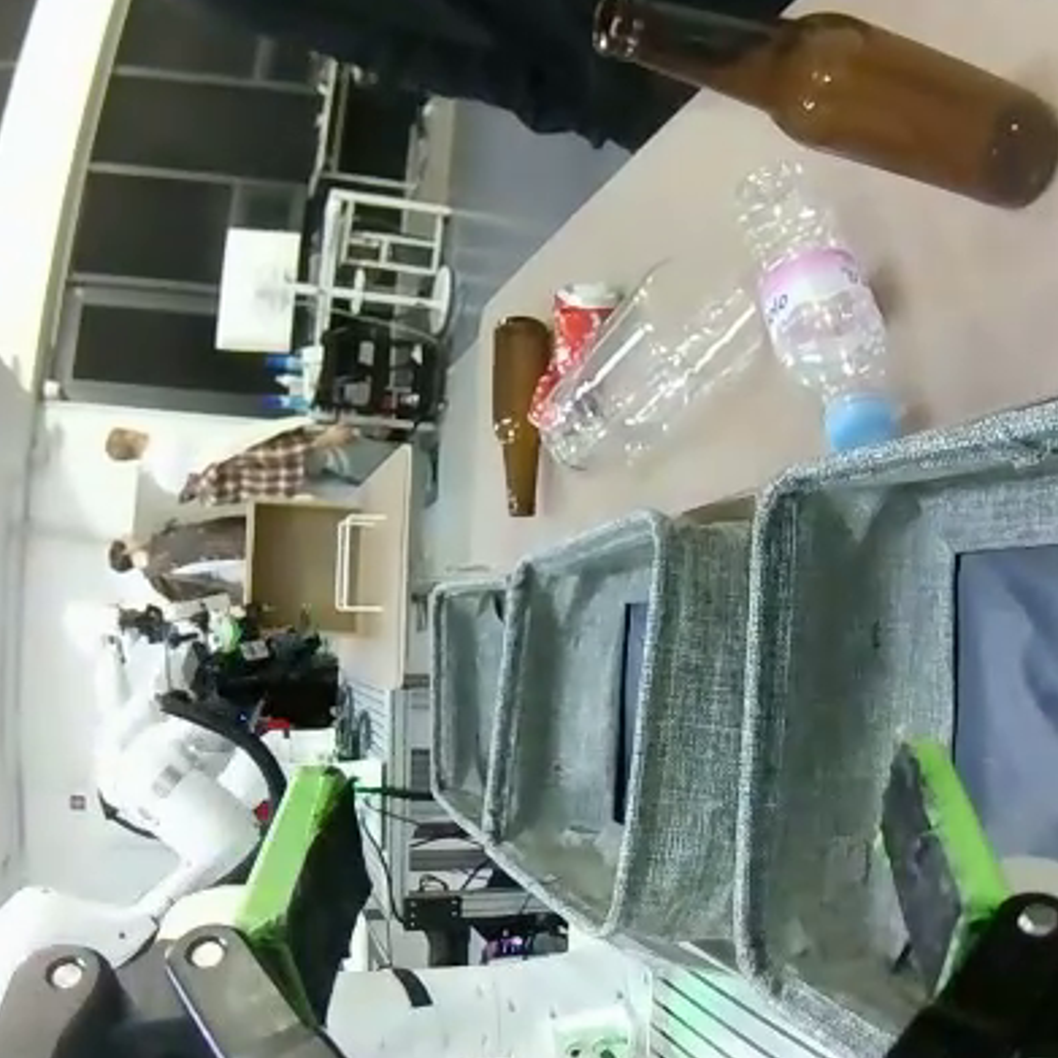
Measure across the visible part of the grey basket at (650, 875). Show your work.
True span ≈ 21.8 cm
Opposite edges: (610, 932), (629, 518)
Apparent span = √((629 - 610)² + (932 - 518)²) = 414 px
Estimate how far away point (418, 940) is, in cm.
238.3
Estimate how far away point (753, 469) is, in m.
0.582
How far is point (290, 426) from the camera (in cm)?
504.7
